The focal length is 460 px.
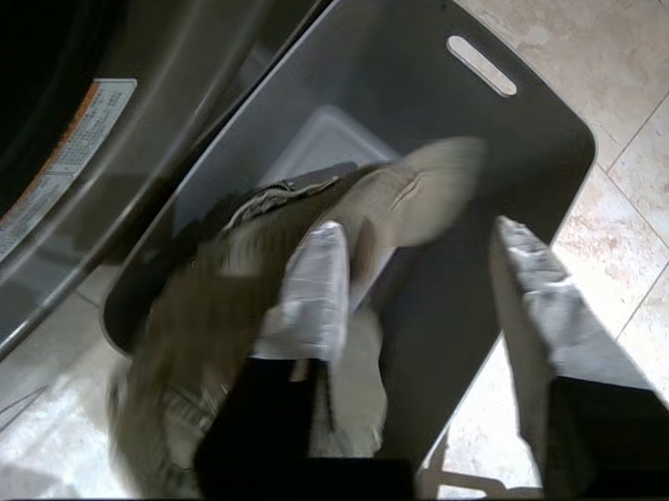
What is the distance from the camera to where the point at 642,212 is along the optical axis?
0.745m

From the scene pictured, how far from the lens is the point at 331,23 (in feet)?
1.222

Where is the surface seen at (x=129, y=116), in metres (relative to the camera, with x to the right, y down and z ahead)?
(-0.121, -0.080, 0.288)

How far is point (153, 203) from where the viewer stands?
32.7cm

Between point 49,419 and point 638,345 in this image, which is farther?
point 638,345

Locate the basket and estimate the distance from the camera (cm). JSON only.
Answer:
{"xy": [528, 138], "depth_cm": 44.7}

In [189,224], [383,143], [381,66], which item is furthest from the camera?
[383,143]

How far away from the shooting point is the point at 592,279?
28.34 inches

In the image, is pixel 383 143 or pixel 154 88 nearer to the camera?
pixel 154 88

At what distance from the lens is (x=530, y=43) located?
73.3cm

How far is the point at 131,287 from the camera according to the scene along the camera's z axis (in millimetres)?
332

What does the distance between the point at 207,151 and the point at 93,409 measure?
401mm

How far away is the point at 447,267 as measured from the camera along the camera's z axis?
51.2cm

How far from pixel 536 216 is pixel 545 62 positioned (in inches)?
18.44

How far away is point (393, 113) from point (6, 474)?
60.5 cm

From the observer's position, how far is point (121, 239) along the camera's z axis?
32.7cm

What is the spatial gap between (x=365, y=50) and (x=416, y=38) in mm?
71

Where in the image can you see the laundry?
(414,186)

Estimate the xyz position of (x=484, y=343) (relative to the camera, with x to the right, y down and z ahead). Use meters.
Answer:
(0.120, 0.075, 0.359)
